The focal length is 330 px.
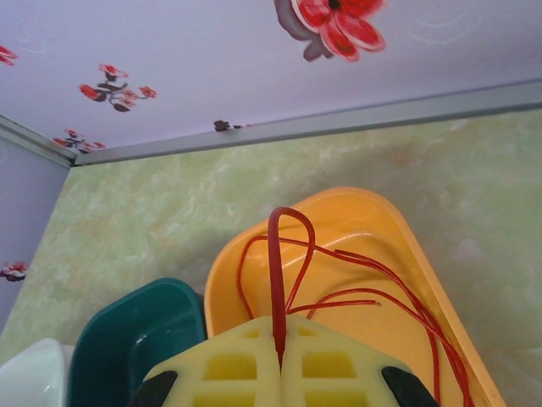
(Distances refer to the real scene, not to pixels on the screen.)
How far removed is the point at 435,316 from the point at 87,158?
63.3 centimetres

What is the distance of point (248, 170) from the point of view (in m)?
0.383

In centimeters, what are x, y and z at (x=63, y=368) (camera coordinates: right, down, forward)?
(-20.0, 15.7, 31.1)

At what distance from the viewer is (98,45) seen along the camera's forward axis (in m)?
0.348

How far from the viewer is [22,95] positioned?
48.0cm

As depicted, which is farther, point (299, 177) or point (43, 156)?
point (43, 156)

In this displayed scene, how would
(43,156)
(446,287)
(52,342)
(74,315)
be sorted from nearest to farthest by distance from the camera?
1. (446,287)
2. (52,342)
3. (74,315)
4. (43,156)

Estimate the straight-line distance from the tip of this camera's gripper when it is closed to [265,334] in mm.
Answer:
15

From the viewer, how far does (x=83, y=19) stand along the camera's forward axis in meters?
0.319

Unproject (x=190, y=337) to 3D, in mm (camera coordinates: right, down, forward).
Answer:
(-82, 134, 328)

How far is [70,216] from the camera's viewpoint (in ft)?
1.796

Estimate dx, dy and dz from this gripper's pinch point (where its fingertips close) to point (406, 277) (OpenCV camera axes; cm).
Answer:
(9.9, 1.9, 15.4)

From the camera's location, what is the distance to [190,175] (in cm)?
43.2

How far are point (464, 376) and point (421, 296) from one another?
5.4 centimetres

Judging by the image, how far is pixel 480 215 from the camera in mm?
246

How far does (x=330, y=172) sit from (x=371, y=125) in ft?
0.209

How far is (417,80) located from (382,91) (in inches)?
1.36

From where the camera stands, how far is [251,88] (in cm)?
36.4

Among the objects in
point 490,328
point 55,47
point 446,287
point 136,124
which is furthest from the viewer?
point 136,124

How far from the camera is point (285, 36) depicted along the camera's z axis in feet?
0.948

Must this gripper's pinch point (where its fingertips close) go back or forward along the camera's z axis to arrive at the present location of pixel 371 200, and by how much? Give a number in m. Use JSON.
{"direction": "forward", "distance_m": 0.131}

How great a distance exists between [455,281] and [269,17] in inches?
10.03

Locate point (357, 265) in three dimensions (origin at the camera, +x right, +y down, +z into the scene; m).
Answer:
(0.070, 0.051, 0.272)

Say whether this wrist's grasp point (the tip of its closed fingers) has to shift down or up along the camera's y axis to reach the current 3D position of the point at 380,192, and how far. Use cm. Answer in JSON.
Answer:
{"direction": "up", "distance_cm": 4.6}

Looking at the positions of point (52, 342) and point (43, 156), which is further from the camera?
point (43, 156)

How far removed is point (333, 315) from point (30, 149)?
0.631 m
